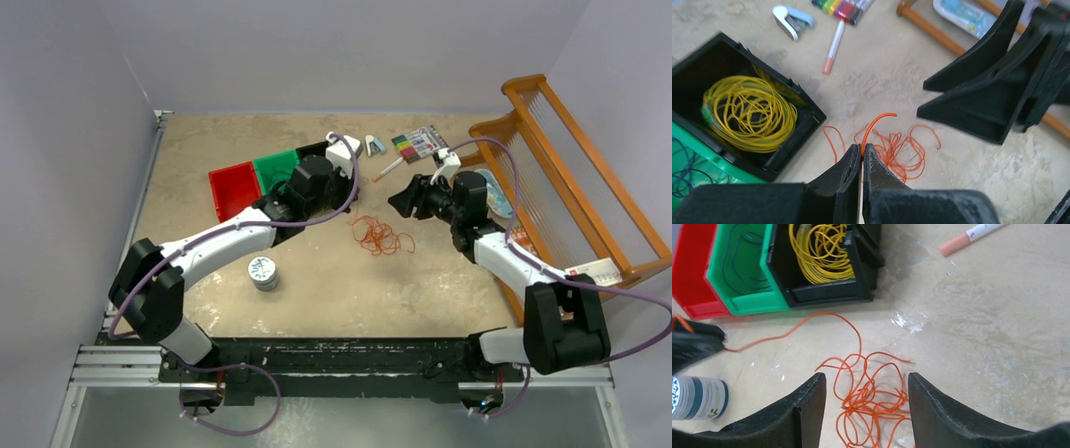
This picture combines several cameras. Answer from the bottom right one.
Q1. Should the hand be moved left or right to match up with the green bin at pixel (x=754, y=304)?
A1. left

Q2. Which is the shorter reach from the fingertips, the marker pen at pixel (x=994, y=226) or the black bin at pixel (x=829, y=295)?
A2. the black bin

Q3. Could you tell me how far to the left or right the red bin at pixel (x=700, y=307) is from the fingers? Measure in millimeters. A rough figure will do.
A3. left: 276mm

